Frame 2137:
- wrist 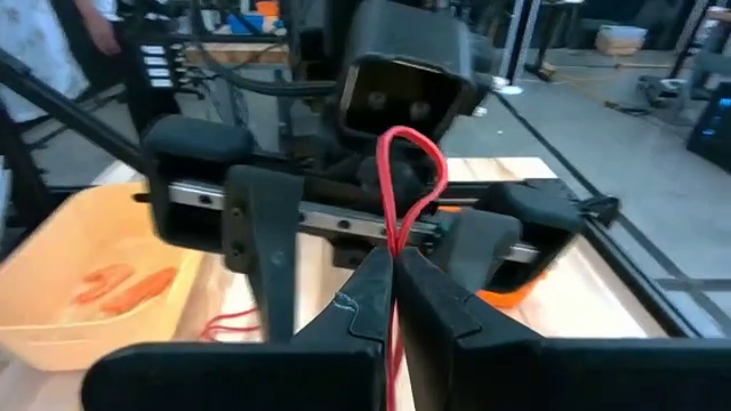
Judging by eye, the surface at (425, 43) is 0.13 m from the camera.
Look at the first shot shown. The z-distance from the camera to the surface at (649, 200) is 2.06 m.
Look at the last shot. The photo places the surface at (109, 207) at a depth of 0.44 m.
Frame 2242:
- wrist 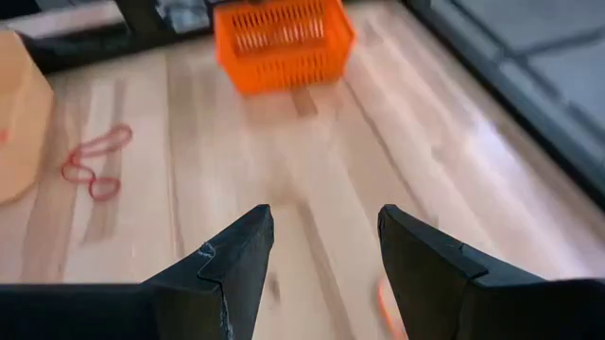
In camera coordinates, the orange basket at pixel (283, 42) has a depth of 0.42 m.
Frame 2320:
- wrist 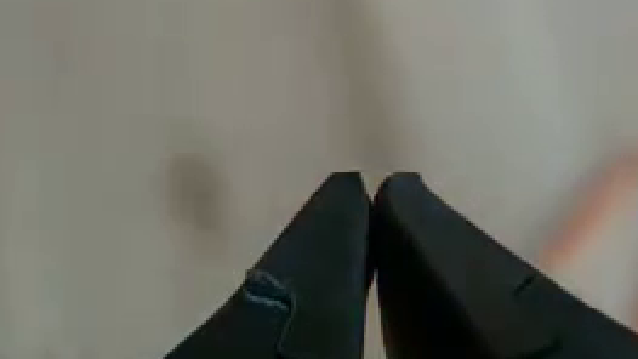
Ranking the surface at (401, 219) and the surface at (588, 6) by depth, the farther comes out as the surface at (588, 6).
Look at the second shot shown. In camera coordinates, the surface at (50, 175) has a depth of 0.32 m.
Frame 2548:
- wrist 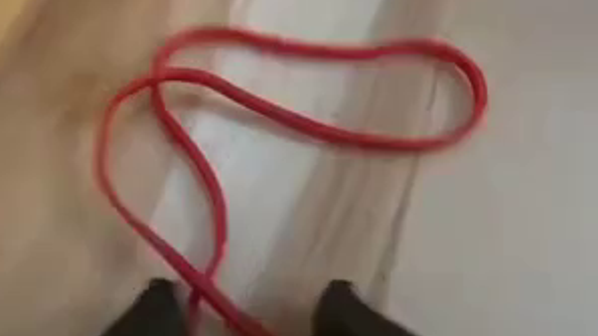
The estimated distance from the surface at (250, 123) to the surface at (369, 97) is 0.02 m.
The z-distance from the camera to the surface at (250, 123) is 0.10 m.
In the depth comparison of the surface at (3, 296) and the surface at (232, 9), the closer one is the surface at (3, 296).
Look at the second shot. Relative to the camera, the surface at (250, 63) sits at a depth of 0.33 m.
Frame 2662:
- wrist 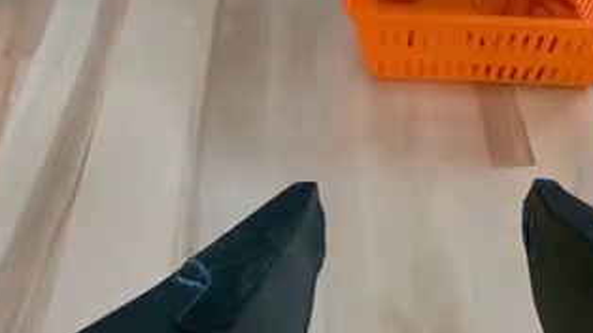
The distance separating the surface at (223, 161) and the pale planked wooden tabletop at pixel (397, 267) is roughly 0.10 m.
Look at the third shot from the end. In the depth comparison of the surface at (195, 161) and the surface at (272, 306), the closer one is the surface at (272, 306).
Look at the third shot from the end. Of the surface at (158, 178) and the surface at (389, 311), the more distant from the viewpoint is the surface at (158, 178).
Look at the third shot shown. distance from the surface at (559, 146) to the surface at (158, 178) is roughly 0.09 m
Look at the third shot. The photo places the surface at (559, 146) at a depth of 0.19 m.
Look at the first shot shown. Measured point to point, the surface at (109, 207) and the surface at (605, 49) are 5.72 m apart.
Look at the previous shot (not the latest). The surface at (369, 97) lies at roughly 0.11 m from the camera.
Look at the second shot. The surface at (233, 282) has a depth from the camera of 0.06 m.
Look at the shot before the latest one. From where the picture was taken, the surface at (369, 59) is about 0.11 m away.
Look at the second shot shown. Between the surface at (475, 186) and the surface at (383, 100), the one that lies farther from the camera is the surface at (383, 100).
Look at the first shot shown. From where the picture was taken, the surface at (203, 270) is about 0.43 m away.
